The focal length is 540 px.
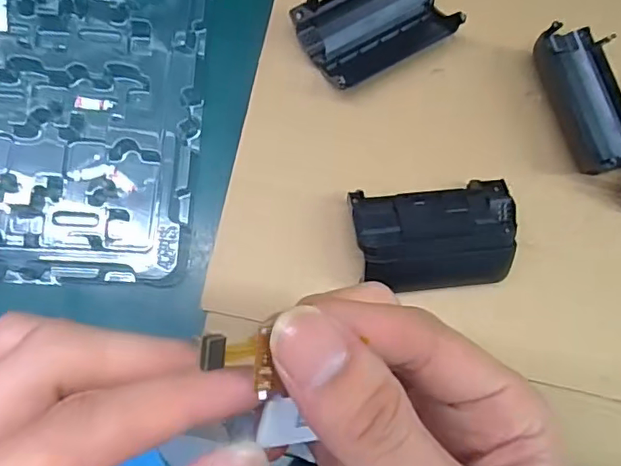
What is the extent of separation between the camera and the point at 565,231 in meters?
0.26

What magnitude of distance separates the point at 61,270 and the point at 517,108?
0.768 feet

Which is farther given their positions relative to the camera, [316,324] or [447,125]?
[447,125]

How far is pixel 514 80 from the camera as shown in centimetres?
27.1

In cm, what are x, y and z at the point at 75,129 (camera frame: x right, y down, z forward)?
(-11.5, -5.1, 26.0)

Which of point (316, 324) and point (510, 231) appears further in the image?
point (510, 231)

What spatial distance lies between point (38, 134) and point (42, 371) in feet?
0.56

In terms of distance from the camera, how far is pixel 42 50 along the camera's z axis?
0.868 ft

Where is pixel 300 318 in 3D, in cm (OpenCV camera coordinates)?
(-0.2, 2.0, 12.6)

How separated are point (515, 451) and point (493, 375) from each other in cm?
1.9

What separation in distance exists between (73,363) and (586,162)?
0.801 feet

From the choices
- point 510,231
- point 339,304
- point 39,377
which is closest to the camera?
point 39,377

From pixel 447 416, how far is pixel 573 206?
155mm

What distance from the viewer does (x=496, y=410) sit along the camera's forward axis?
14.9 cm

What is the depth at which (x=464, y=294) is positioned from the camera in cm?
25.3

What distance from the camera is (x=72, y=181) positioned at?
0.26 metres

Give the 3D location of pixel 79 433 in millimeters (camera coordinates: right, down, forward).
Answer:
(-47, 41, 112)

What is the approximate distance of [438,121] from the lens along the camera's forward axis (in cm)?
26.6

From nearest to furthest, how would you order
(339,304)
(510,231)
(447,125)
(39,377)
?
(39,377) < (339,304) < (510,231) < (447,125)

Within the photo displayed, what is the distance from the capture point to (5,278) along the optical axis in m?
0.25

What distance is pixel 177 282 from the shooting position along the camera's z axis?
0.25 metres

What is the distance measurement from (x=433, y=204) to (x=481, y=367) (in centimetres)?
10.4

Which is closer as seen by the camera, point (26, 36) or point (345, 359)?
point (345, 359)
